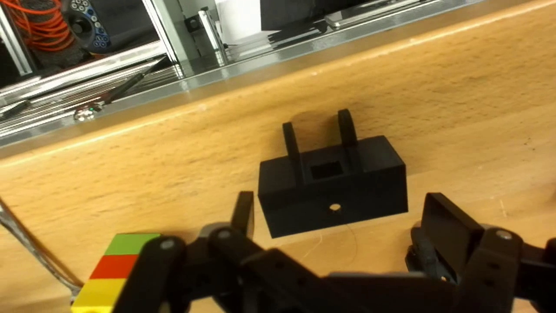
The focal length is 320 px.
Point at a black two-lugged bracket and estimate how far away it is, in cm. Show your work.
Position in the image: (332, 187)
Endpoints: (258, 184), (399, 156)
Apparent size = sqrt((399 - 258)^2 + (184 - 156)^2) = 144 px
Physical size: about 7.2 cm
Distance from the camera = focal length * physical size / apparent size = 320 * 7.2 / 144 = 16.0 cm
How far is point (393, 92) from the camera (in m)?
0.175
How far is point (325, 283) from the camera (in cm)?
8.4
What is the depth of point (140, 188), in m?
0.203
